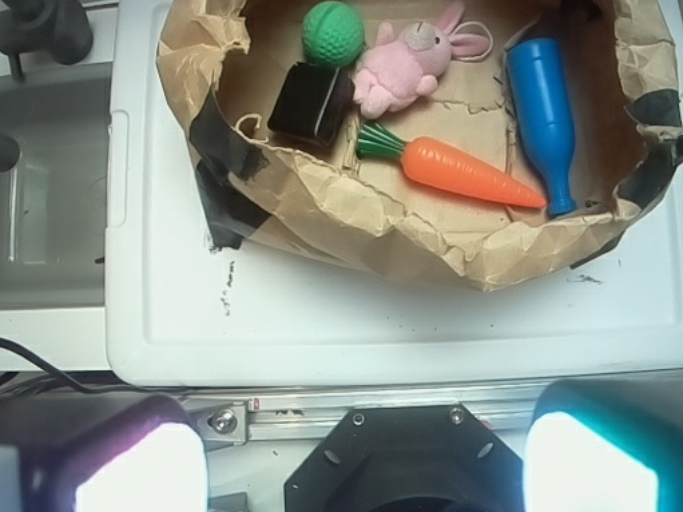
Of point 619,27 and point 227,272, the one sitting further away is point 227,272.
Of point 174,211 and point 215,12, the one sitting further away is point 174,211.
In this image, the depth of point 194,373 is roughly 11 inches.
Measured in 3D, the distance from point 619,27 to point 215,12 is 8 inches.
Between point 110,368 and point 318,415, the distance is 6 inches.
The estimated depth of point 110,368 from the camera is 12 inches.
